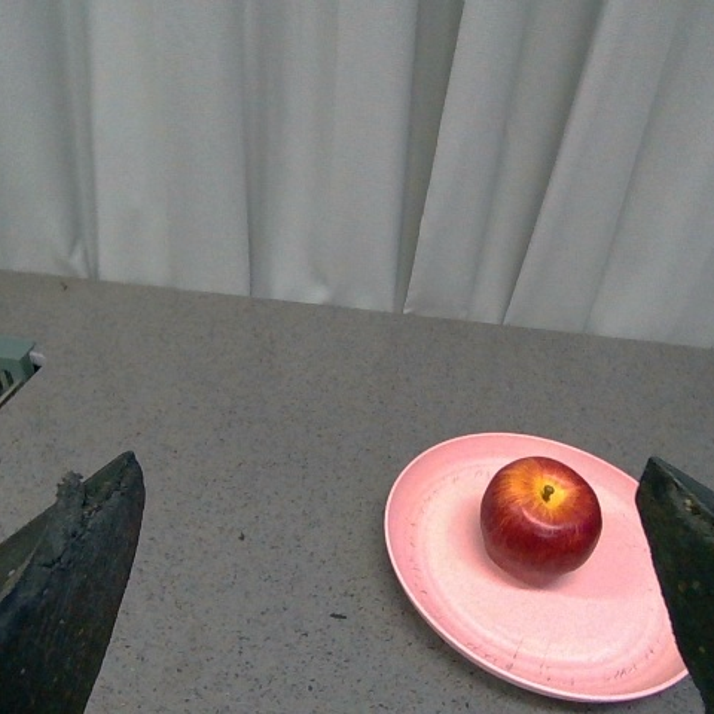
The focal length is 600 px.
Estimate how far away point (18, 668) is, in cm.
6.7
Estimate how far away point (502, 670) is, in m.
0.346
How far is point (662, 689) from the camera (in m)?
0.340
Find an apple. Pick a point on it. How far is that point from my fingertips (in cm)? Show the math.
Where the fingertips would meet: at (391, 474), depth ~ 10.2 cm
Apple: at (542, 516), depth ~ 38.6 cm
Forward = object depth - fingertip depth = 38.6 - 10.2 = 28.4 cm
Right of the fingertips ~ 12.7 cm
Down from the fingertips ~ 8.0 cm
Straight-line distance = sqrt(forward**2 + right**2 + down**2) = sqrt(28.4**2 + 12.7**2 + 8.0**2) = 32.1 cm
